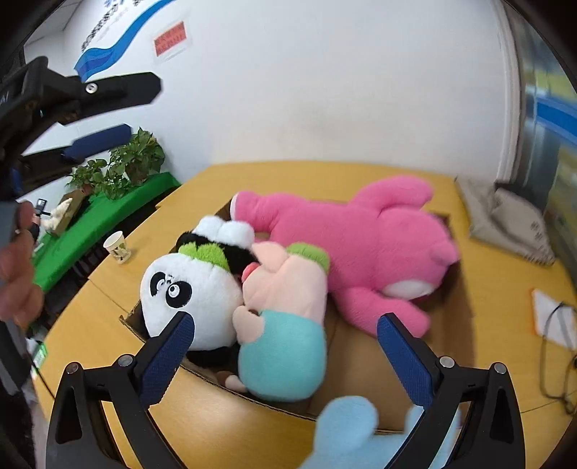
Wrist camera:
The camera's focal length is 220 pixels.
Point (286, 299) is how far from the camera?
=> 213 mm.
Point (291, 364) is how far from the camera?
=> 184 mm.
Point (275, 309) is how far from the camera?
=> 210 mm.
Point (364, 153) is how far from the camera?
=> 734 mm.
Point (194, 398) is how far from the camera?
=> 233 mm.
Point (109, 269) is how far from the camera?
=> 479 mm.
